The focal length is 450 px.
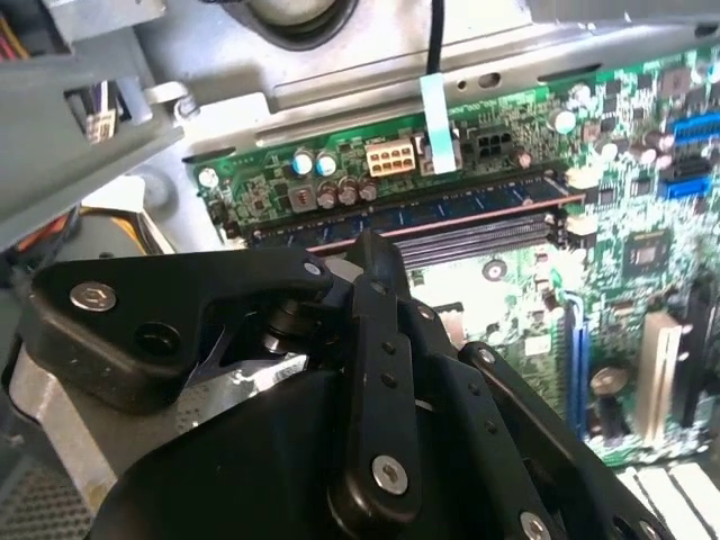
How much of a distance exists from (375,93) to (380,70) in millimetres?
10

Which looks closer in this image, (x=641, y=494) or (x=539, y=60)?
(x=539, y=60)

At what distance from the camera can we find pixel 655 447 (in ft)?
0.91

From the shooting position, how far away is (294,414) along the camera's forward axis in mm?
74

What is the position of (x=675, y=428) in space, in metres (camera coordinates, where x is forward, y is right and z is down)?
(0.267, 0.192, 0.096)

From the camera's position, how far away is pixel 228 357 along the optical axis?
3.92 inches

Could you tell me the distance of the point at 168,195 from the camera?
8.19 inches

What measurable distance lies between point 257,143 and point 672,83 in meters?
0.17

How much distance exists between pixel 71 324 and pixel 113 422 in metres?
0.01

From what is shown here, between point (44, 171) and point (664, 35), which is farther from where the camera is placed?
point (664, 35)

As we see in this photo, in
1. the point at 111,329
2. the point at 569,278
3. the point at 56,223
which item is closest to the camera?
the point at 111,329

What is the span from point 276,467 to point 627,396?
254 millimetres

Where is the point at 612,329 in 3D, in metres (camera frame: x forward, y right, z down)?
(0.233, 0.133, 0.032)

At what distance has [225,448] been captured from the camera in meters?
0.06

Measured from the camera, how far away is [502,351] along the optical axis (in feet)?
0.79

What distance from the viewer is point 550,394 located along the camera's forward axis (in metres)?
0.26

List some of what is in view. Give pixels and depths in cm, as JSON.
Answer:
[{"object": "ram", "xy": [473, 200], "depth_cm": 17.7}]

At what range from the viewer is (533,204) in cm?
16.5
